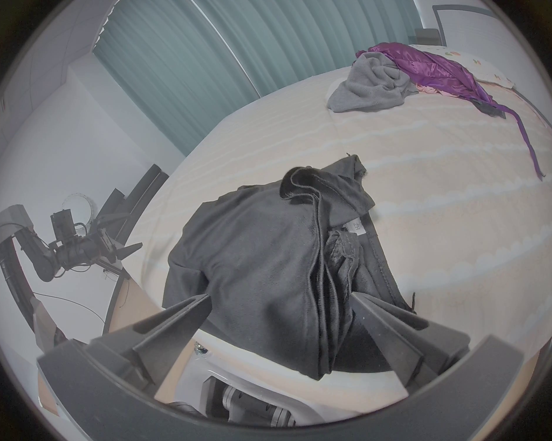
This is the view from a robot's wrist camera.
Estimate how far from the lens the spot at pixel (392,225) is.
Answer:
12.6 centimetres.
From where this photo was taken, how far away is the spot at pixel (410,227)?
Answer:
11.5 centimetres.
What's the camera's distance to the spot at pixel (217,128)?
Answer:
104.9 centimetres.
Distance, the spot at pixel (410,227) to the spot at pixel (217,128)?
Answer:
133.1 centimetres.
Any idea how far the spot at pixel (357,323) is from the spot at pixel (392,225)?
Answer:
9.7 centimetres.
